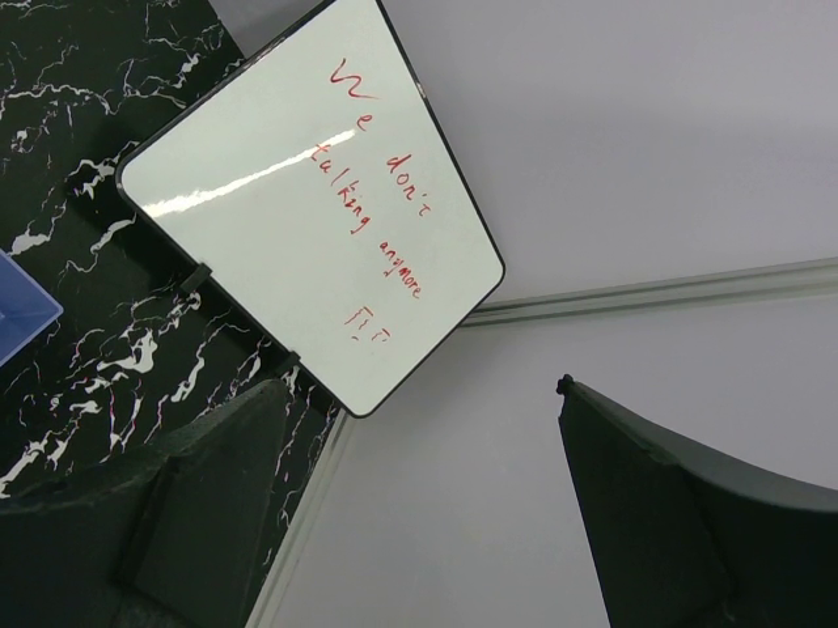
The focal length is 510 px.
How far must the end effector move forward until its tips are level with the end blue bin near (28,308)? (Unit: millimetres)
151 millimeters

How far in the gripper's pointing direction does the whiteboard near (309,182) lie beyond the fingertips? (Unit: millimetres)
358 millimeters

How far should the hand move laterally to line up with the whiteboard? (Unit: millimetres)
112 millimeters to the left

